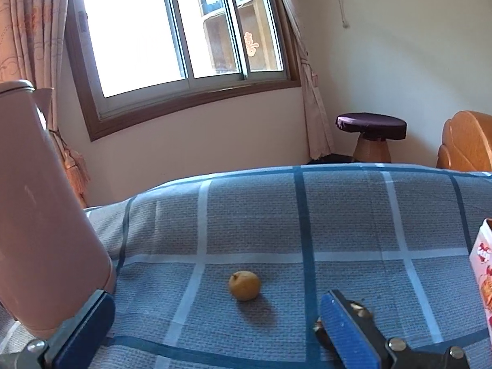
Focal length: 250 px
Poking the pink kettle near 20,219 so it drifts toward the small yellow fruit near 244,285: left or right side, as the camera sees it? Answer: Left.
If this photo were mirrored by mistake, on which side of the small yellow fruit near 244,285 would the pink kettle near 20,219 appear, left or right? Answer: Right.
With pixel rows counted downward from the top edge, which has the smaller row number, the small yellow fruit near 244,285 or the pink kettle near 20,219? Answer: The pink kettle.
